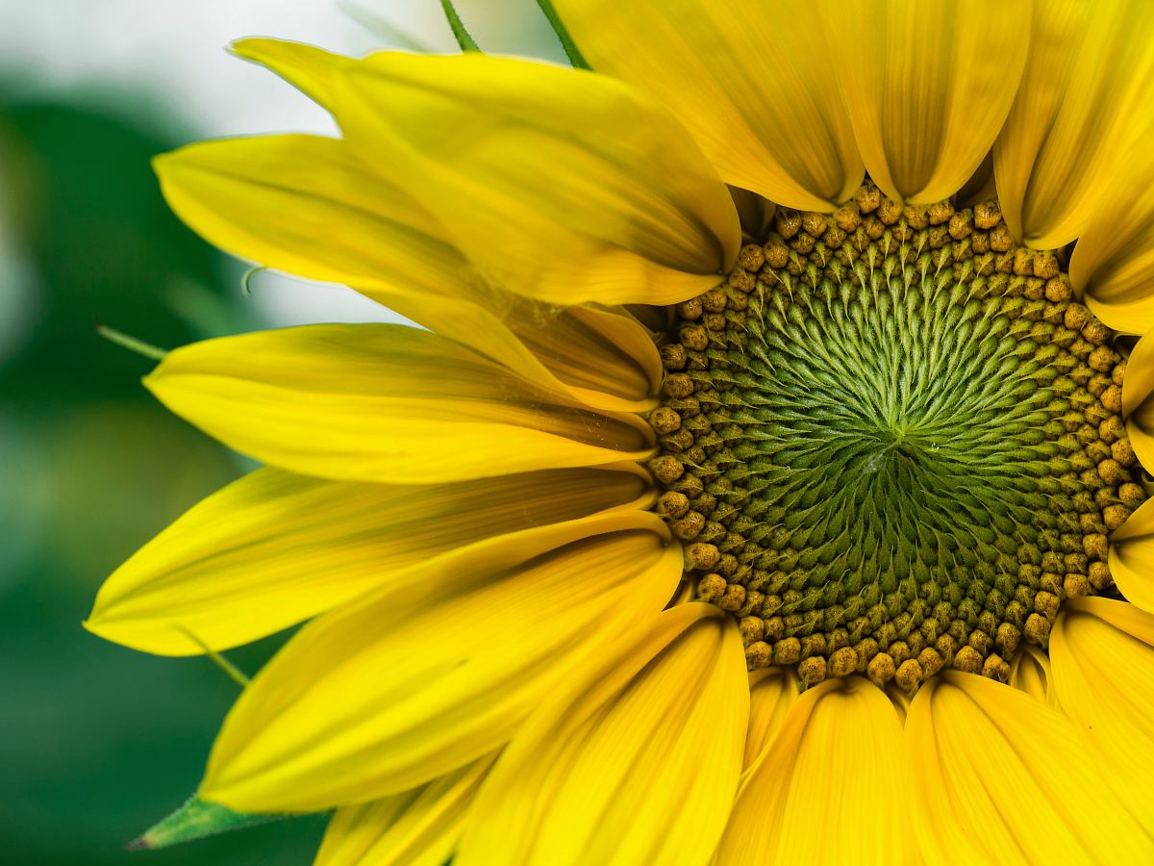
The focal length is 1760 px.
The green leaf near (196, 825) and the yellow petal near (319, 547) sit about 4.0cm from each other.
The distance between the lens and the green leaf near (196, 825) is 23.5cm.
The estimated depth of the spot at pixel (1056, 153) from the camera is 25.0cm.
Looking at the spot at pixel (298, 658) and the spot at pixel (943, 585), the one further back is the spot at pixel (943, 585).
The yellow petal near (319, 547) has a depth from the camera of 24.0cm.
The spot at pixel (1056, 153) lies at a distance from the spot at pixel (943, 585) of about 6.7cm.
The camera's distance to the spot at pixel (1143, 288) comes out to 25.6cm.
